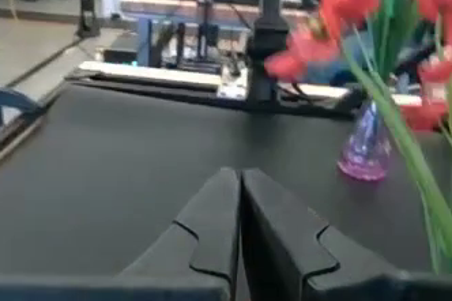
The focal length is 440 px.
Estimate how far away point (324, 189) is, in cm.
58.1
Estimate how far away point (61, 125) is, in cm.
70.7
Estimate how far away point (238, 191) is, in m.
0.089
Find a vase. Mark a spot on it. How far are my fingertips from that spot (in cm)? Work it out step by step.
Where the fingertips would meet: pixel (242, 191), depth ≈ 11.0 cm
Vase: pixel (364, 164), depth ≈ 60.8 cm
Ahead = object depth − fingertip depth = 60.8 − 11.0 = 49.8 cm
Right of the fingertips ≈ 21.4 cm
Down from the fingertips ≈ 5.0 cm
Total distance = √(ahead² + right² + down²) = √(49.8² + 21.4² + 5.0²) = 54.4 cm
